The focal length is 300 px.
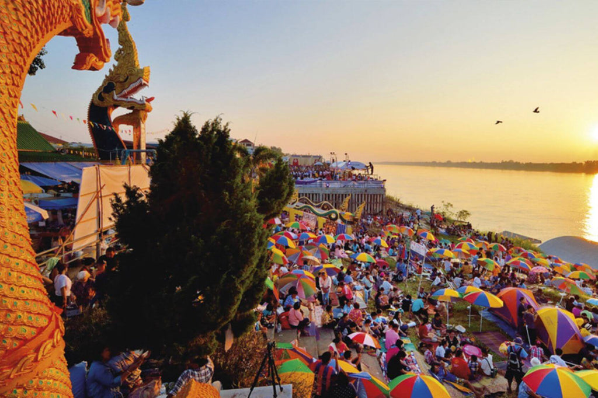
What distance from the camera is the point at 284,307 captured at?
8586 millimetres

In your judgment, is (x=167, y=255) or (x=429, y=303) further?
(x=429, y=303)

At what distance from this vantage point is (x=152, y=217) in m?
4.80

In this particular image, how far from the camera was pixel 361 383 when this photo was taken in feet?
17.5

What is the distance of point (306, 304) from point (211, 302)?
585 centimetres

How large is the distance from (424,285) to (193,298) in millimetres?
12694

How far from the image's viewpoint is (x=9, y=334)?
6.33 feet

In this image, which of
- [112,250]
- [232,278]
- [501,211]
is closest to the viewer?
[232,278]

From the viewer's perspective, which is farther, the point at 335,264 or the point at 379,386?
the point at 335,264

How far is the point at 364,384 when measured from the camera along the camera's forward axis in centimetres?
530

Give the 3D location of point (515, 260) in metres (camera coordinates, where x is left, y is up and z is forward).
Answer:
(-10.80, -3.07, 14.88)

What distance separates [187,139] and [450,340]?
8.92 m

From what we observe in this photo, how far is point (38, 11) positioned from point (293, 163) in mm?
38967

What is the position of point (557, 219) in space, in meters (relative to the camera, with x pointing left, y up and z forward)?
(-47.59, -3.81, 54.78)

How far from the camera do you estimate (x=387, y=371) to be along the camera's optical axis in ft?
21.9

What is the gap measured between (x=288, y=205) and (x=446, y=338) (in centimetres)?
1165

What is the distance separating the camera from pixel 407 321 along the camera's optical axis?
10.3 metres

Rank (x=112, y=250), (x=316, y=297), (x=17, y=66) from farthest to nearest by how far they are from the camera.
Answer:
1. (x=316, y=297)
2. (x=112, y=250)
3. (x=17, y=66)

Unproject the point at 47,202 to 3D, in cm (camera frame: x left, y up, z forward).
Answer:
(840, -11, 994)

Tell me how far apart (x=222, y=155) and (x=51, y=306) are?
3288mm

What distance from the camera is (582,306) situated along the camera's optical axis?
10891 mm

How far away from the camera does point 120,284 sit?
14.7ft

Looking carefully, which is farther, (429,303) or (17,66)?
(429,303)
